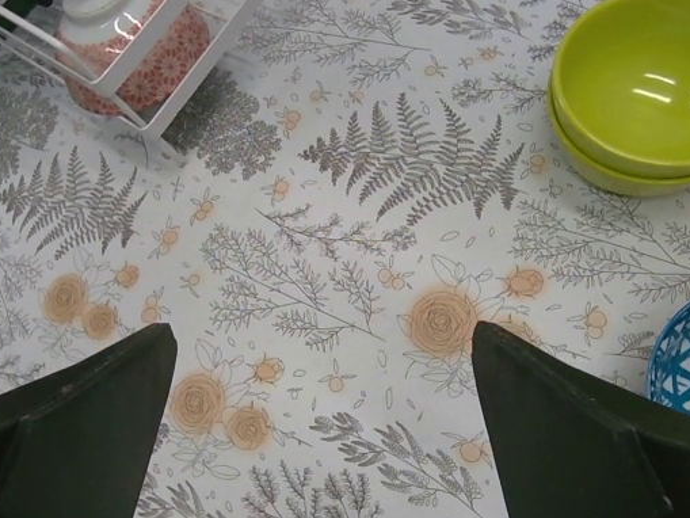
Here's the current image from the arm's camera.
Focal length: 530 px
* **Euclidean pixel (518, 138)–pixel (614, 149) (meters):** 0.097
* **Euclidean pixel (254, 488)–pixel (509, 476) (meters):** 0.246
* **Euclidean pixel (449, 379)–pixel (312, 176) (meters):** 0.172
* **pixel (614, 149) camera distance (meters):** 0.270
